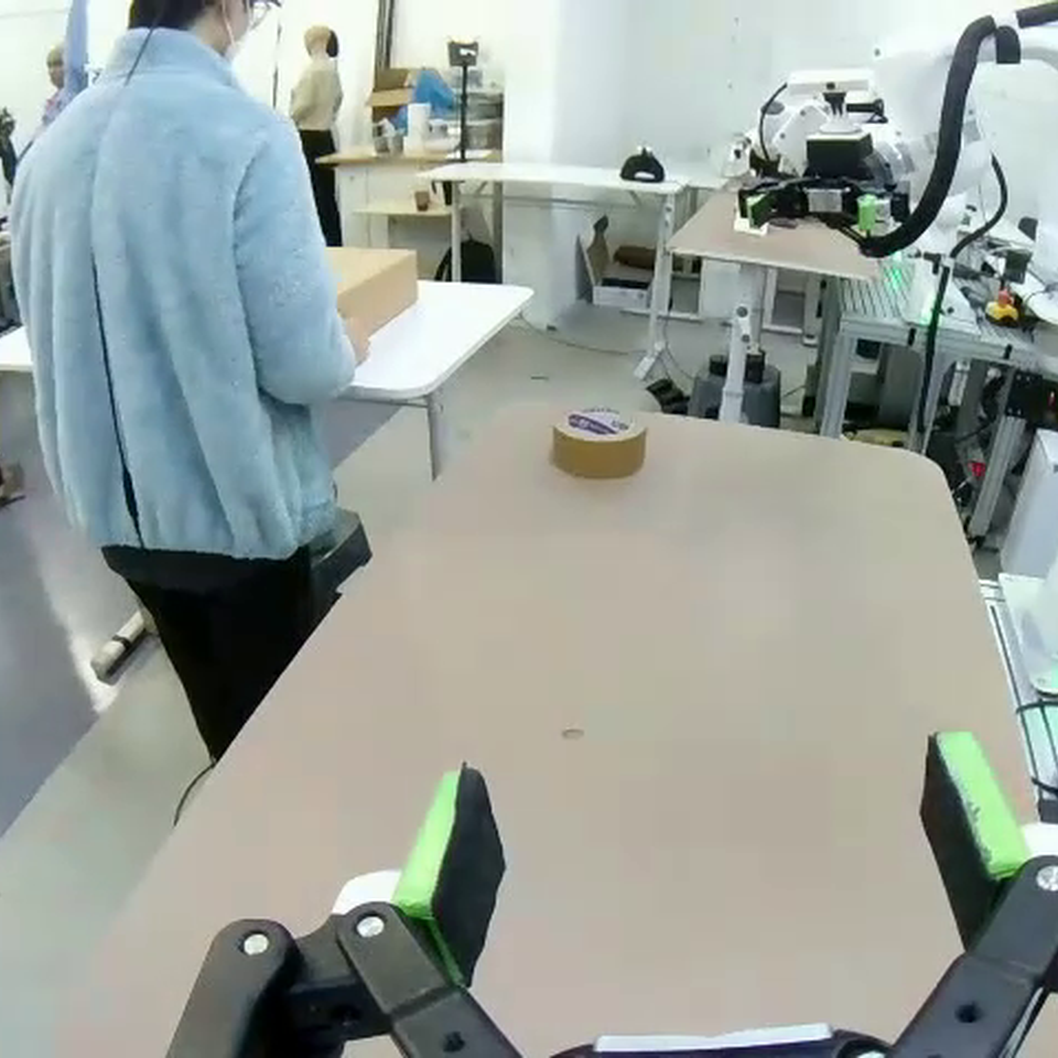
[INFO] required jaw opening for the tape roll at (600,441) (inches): 4.1
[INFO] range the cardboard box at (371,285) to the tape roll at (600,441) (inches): 25.6
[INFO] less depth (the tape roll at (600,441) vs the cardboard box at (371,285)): tape roll
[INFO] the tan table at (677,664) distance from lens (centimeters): 64.6
